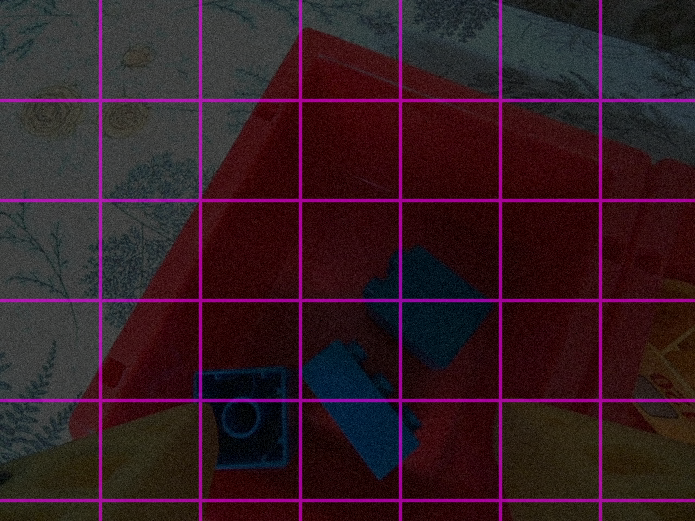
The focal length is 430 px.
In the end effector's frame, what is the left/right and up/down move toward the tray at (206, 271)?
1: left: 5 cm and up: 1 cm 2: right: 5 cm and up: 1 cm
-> 1: left: 5 cm and up: 1 cm
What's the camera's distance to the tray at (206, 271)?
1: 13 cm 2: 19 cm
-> 1: 13 cm
